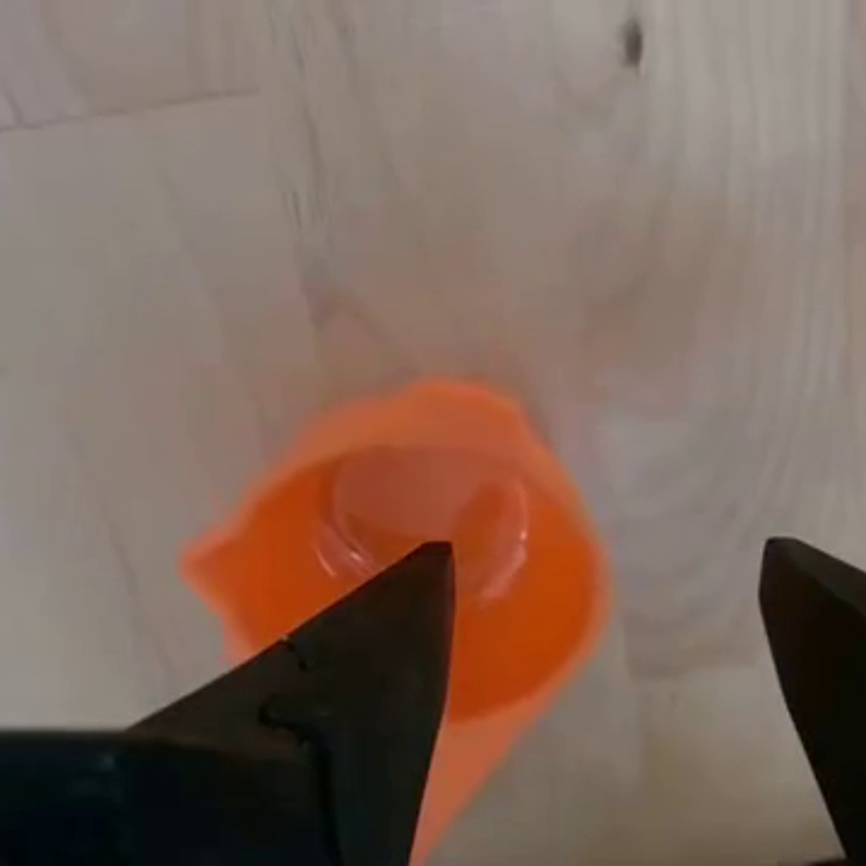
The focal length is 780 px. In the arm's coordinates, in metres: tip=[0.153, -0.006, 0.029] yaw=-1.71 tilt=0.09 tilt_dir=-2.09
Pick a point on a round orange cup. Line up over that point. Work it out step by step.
Round orange cup: pixel (523, 631)
Where the gripper would land: (575, 452)
Gap right in the image ≈ -0.012 m
Gap up in the image ≈ -0.025 m
Image right, in the arm's axes = (cos(yaw), sin(yaw)) = (cos(-1.71), sin(-1.71)) = (-0.139, -0.990)
Image up, in the arm's axes = (-sin(yaw), cos(yaw)) = (0.990, -0.139)
Move = gap right × image right + gap up × image up = -0.012 × (-0.139, -0.990) + (-0.025) × (0.990, -0.139) = (-0.023, 0.015) m
Target = tip + move = (0.153, -0.006) + (-0.023, 0.015) = (0.130, 0.009) m
Distance to move = √((-0.023)² + 0.015²) = 0.027 m
Lined up already (within 0.02 m)? 0.027 ≥ 0.02, so no
